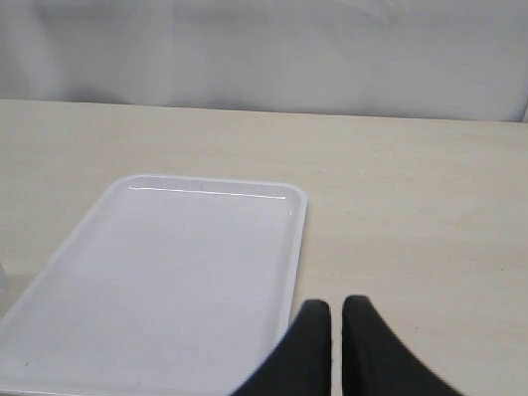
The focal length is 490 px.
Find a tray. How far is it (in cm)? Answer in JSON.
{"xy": [157, 307], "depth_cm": 36.5}
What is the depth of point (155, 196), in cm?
48.6
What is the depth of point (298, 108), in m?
0.675
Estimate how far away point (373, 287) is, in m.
0.395
